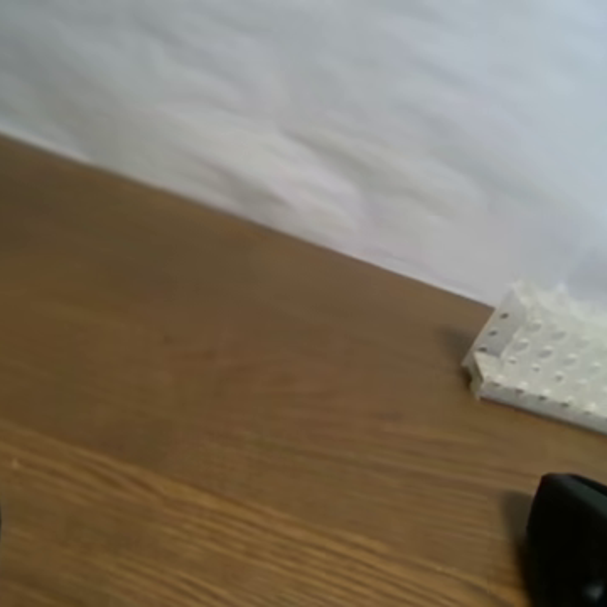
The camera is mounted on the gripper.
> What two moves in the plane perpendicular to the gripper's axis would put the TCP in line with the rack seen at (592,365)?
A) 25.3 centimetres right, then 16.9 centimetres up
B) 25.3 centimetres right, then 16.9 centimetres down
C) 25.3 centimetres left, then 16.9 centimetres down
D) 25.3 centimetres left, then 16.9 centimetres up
B
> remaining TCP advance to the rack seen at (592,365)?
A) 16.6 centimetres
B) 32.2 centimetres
B
